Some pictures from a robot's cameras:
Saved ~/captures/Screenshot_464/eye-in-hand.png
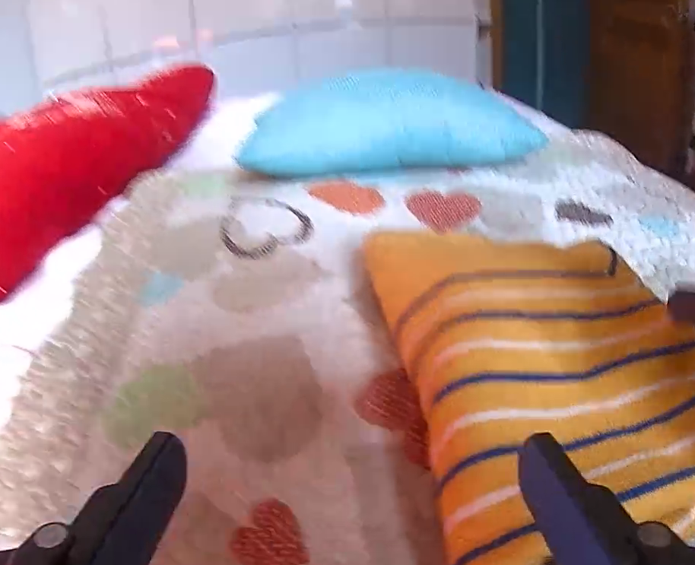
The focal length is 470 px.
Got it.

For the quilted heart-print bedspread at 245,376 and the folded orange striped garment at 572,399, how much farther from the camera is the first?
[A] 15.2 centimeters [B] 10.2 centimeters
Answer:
[B]
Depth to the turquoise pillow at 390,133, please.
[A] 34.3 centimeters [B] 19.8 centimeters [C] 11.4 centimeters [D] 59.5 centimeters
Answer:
[D]
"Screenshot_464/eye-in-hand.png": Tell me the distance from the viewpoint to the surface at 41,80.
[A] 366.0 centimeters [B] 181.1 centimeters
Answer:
[B]
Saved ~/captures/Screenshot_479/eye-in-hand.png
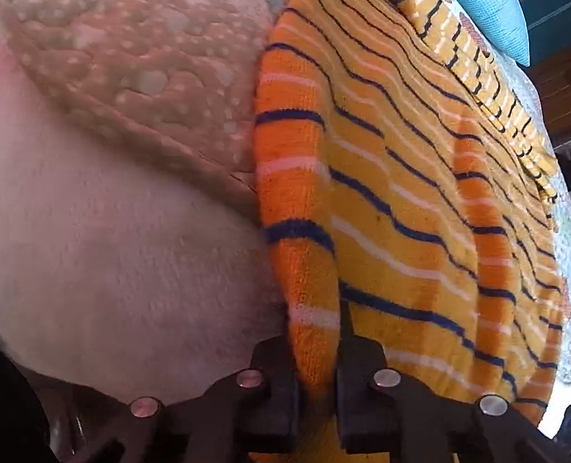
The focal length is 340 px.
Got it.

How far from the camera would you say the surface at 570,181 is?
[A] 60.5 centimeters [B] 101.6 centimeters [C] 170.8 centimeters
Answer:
[C]
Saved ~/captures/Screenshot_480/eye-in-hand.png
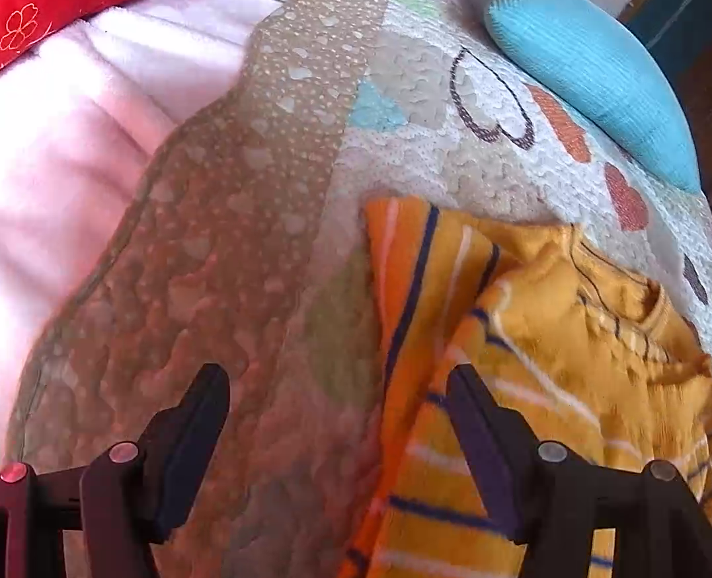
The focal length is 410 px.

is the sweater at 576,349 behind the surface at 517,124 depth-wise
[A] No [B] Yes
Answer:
[A]
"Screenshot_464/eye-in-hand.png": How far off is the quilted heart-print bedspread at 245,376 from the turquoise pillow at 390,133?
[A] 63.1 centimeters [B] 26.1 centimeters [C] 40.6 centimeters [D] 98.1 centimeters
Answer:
[C]
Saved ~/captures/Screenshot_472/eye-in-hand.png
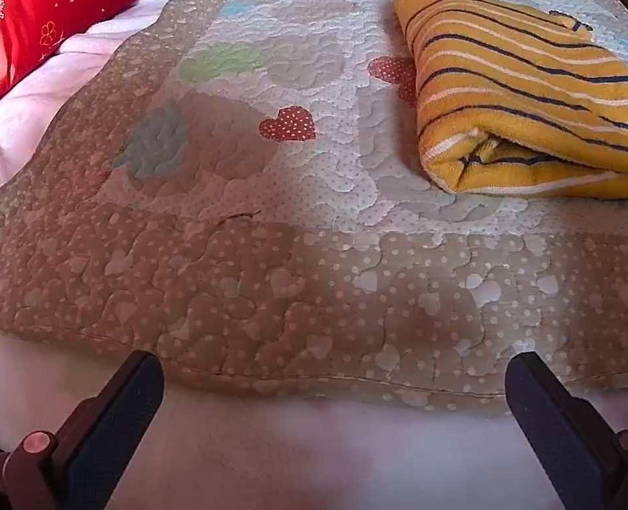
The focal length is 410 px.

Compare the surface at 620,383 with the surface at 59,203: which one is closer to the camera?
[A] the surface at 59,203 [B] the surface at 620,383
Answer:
[B]
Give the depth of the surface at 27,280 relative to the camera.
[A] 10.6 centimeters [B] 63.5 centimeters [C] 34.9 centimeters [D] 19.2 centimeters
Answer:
[D]
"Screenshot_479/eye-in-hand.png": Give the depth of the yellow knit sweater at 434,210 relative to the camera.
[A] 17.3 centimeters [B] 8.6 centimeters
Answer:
[A]
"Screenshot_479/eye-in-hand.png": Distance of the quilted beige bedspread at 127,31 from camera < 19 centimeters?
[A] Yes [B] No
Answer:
[A]
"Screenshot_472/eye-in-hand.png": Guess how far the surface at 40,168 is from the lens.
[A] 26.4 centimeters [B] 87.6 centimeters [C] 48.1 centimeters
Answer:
[A]
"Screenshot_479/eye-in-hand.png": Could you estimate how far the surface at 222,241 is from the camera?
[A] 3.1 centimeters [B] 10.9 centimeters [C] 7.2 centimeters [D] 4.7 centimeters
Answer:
[B]
